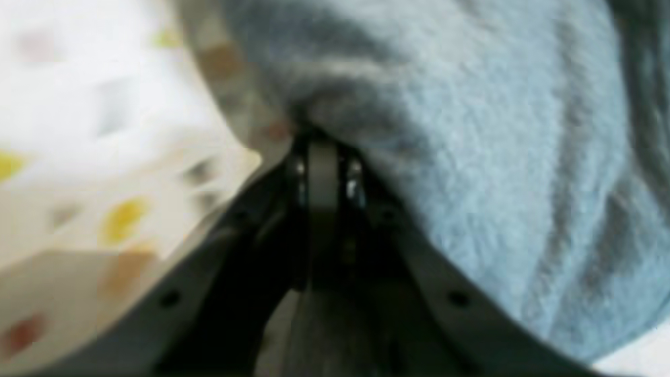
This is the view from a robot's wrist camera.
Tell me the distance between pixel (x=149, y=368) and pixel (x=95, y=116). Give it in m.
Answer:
0.078 metres
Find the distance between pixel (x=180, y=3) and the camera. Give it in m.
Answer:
0.104 metres
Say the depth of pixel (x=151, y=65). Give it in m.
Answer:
0.103 metres
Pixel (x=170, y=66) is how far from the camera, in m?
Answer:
0.104 metres
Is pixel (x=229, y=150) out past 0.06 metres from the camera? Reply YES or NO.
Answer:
YES
